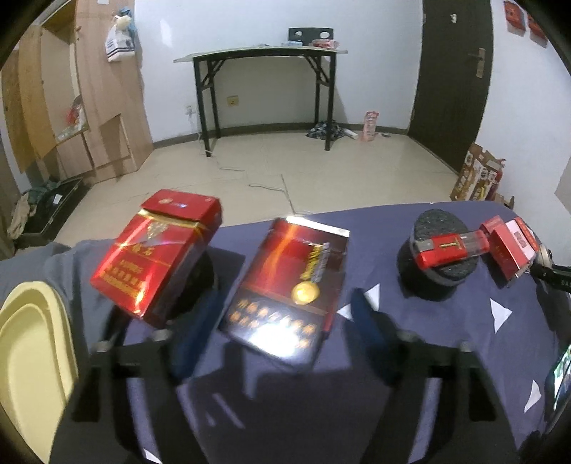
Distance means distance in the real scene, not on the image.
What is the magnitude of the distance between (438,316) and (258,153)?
168.5 centimetres

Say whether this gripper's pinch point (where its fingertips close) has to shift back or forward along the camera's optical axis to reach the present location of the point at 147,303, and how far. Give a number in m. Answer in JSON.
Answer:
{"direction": "back", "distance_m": 0.032}

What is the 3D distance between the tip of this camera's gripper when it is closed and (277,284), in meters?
0.01

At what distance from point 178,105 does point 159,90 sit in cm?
25.2

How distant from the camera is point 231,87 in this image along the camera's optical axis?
1.58 meters

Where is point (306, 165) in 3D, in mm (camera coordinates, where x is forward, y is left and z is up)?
(1520, -141, 533)

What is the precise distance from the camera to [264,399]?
136mm

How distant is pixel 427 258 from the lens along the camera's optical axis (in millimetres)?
154

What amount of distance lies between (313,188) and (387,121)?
163.3cm

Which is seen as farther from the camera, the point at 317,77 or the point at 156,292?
the point at 317,77

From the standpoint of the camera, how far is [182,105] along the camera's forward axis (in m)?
1.54

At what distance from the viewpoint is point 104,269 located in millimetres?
108

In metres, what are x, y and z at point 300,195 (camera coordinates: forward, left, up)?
(1.264, -0.079, 0.261)

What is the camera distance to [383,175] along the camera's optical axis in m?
1.50

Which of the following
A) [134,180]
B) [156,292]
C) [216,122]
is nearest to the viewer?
[156,292]

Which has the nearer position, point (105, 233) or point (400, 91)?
point (105, 233)

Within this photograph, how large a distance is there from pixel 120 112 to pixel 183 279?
1754 mm

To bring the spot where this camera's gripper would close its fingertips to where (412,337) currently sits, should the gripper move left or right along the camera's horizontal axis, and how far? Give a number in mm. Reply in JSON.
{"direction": "right", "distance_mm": 51}

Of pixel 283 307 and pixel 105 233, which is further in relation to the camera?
pixel 105 233

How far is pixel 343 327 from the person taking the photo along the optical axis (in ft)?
0.59

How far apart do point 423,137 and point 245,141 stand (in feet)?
6.55

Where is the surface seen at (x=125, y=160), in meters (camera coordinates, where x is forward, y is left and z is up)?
(1.316, 1.275, 0.627)

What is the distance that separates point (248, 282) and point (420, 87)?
2.79m

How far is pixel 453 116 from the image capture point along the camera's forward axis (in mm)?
1464

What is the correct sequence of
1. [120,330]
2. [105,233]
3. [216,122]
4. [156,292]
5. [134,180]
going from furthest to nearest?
1. [216,122]
2. [134,180]
3. [105,233]
4. [120,330]
5. [156,292]

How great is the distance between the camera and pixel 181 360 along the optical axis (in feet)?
0.21

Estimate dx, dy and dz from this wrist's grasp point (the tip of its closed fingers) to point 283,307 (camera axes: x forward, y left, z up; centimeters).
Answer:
(0.4, 0.2, -0.8)
